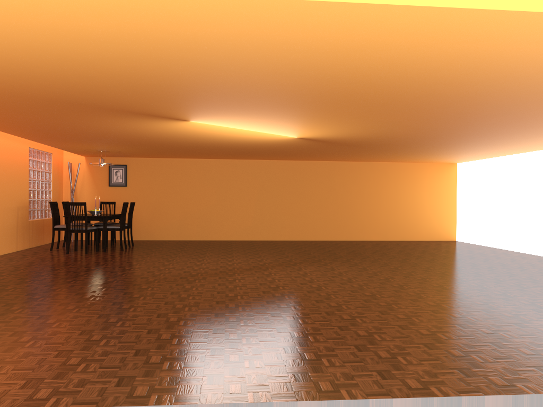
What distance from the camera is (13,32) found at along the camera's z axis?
2.42 m

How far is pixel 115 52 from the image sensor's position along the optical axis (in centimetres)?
275

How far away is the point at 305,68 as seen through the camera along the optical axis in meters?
3.03

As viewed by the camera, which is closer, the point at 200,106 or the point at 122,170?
the point at 200,106

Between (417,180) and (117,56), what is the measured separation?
8.55 m

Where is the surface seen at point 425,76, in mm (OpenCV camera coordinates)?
(1042, -866, 3191)

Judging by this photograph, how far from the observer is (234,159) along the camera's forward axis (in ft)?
32.6

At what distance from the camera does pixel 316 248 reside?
27.5ft

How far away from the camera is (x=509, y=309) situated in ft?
12.4

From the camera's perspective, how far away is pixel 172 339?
287 cm

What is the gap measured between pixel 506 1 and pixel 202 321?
8.55ft

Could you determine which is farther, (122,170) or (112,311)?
(122,170)

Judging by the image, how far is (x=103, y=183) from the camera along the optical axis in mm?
9694

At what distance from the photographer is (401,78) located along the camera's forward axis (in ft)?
10.7

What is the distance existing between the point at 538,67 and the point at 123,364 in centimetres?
302

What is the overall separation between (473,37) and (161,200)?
8130mm

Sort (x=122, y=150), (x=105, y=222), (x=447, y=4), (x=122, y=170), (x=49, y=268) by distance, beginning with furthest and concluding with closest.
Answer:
(x=122, y=170) > (x=122, y=150) > (x=105, y=222) > (x=49, y=268) > (x=447, y=4)

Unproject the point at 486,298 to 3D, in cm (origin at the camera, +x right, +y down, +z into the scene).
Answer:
(193, 85, 422)

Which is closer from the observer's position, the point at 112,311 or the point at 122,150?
the point at 112,311

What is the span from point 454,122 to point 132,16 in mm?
3871

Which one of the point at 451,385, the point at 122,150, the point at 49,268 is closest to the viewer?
the point at 451,385

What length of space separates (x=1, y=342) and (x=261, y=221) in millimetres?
7356

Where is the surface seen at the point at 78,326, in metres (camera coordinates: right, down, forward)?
(-1.29, 0.83, 3.15)
